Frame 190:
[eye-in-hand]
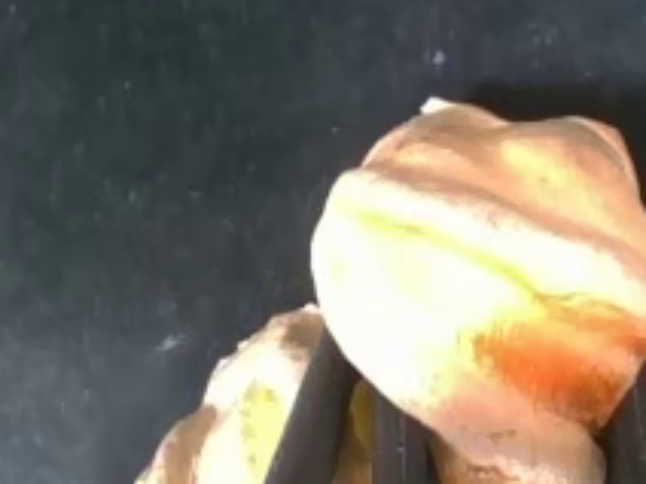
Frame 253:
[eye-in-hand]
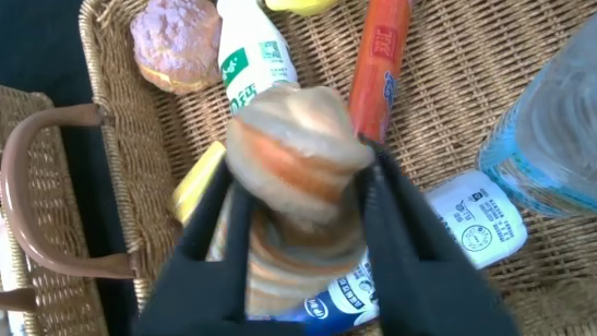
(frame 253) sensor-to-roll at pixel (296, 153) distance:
9.0 centimeters
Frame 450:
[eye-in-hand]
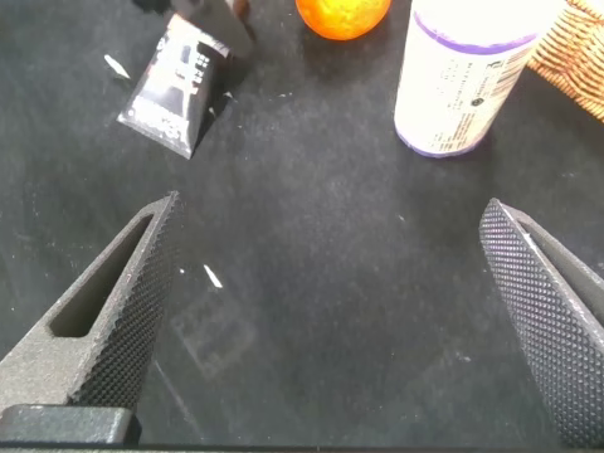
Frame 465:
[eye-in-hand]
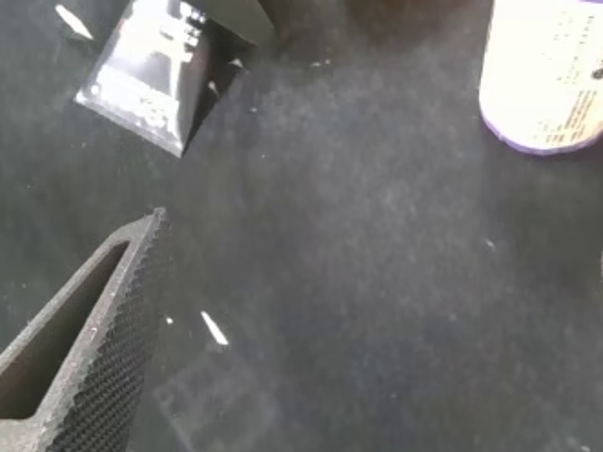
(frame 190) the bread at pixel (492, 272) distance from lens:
9.1 centimeters
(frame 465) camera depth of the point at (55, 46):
36.3 centimeters
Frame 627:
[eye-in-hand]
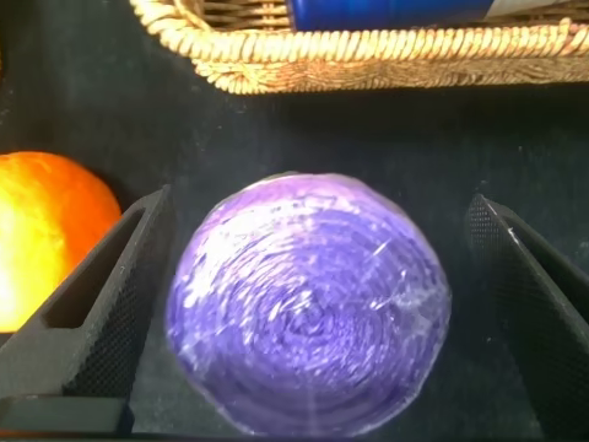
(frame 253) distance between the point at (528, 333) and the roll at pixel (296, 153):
15.7 centimeters
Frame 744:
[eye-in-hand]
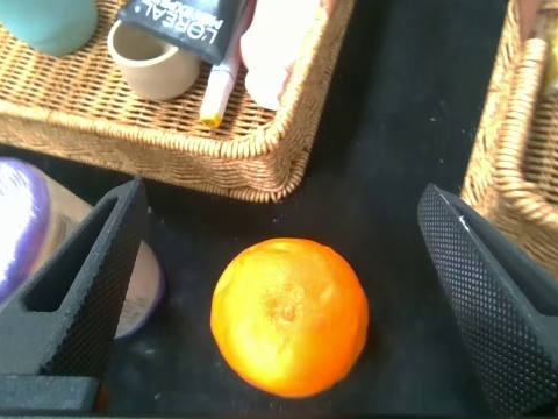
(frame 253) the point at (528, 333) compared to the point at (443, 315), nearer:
the point at (443, 315)
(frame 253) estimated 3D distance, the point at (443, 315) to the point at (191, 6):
25.4 centimeters
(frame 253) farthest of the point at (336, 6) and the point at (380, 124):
the point at (336, 6)
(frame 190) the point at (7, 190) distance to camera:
13.9 centimeters
